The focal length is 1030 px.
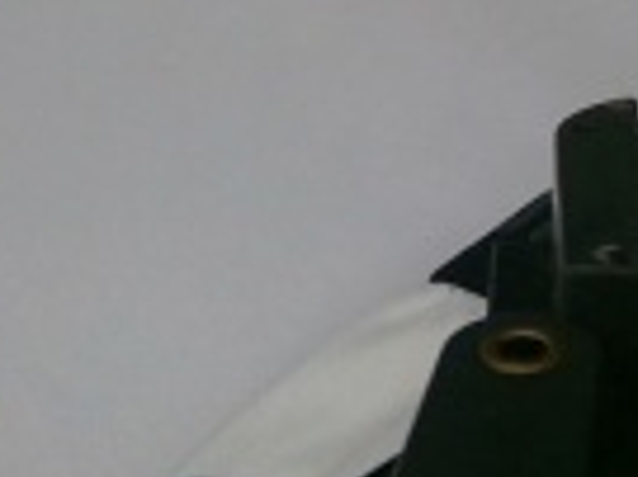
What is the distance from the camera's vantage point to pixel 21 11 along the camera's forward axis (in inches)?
11.34

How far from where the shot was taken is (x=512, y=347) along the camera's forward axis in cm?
7.3

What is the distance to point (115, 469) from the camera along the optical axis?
20.7 centimetres

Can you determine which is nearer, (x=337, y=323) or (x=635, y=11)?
(x=337, y=323)

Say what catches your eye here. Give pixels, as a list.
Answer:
- white cloth [333,451]

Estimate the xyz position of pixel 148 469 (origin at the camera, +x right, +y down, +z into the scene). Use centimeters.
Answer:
(-2.9, 4.1, 20.4)

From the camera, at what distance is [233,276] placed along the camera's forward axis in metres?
0.222

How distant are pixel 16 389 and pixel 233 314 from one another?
0.147 ft

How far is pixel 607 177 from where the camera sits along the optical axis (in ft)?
0.283

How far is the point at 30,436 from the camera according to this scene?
217mm

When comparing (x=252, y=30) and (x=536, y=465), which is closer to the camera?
(x=536, y=465)

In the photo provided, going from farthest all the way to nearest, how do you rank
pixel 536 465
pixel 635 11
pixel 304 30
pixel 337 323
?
pixel 304 30, pixel 635 11, pixel 337 323, pixel 536 465

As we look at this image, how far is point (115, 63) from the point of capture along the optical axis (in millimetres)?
268

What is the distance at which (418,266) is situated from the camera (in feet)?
0.685

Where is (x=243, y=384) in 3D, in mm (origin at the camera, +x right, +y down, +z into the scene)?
(-13, 27, 206)

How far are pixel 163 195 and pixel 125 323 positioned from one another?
3.1cm

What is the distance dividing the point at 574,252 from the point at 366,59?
173 mm

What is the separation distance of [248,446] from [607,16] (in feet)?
0.403
